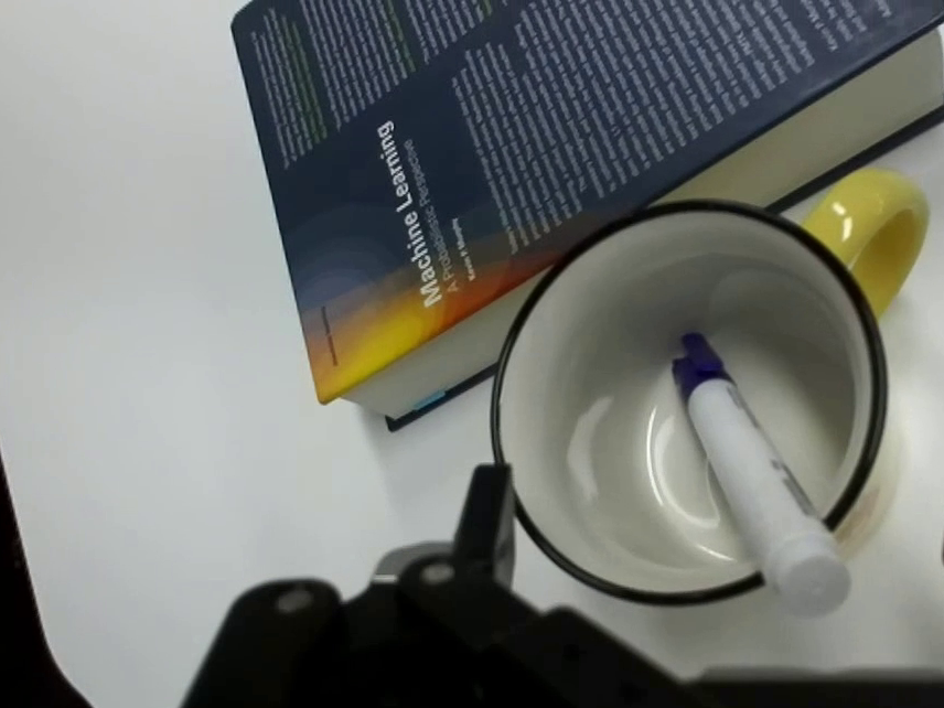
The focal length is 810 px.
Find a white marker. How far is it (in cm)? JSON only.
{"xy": [786, 536], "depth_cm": 15.1}
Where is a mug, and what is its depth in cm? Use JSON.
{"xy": [698, 266], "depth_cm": 21.5}
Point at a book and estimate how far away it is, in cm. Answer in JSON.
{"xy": [478, 125], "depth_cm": 29.0}
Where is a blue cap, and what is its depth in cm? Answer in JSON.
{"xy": [698, 367], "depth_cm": 23.6}
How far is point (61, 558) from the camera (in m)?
0.415
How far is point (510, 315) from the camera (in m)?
0.284
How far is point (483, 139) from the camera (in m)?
0.288
